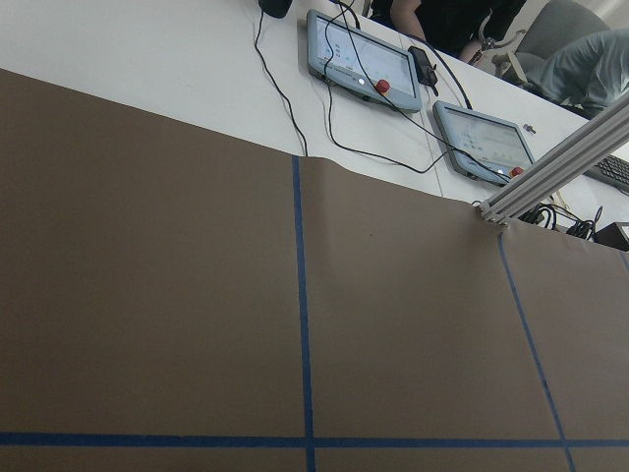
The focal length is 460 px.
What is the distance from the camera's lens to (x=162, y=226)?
0.523 meters

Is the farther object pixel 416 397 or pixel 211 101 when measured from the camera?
pixel 211 101

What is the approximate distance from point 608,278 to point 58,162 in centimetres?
99.3

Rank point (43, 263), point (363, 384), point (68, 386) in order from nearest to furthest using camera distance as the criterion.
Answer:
point (68, 386) → point (43, 263) → point (363, 384)

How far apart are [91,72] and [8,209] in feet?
1.175

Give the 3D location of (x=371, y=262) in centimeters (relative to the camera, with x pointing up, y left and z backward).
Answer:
(-3.3, -8.1, -64.6)

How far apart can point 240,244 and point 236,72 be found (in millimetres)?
464

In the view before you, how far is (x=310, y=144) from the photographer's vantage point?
34.44 inches

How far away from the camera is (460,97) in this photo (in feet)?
4.108

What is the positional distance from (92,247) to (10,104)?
0.199 metres

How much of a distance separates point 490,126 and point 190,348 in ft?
3.334

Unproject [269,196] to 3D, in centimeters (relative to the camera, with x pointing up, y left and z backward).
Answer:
(5.8, 6.1, -62.0)

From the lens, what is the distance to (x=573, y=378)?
2.366 feet

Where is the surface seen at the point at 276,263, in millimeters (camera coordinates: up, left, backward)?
(-31, 48, -571)

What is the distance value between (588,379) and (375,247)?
0.419 metres

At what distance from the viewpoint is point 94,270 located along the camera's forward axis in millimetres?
463

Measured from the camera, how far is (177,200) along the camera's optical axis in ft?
1.807

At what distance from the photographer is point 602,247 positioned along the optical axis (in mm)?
984

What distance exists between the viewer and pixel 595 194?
134.7 centimetres

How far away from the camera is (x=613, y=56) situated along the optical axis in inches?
66.55

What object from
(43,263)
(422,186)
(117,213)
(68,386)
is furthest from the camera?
(422,186)

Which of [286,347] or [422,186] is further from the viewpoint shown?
[422,186]

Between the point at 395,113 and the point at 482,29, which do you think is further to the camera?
the point at 482,29
